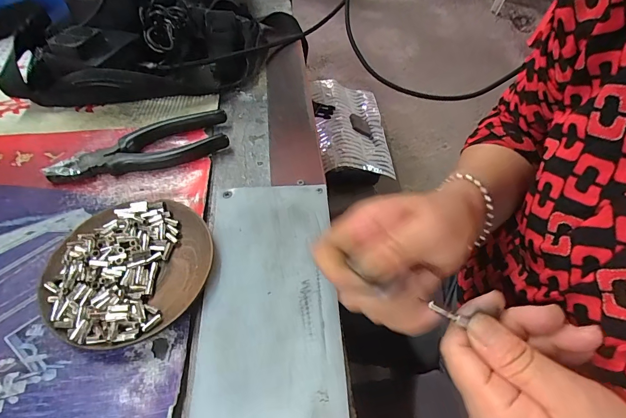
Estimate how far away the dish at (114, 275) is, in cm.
26.6
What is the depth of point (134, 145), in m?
0.338
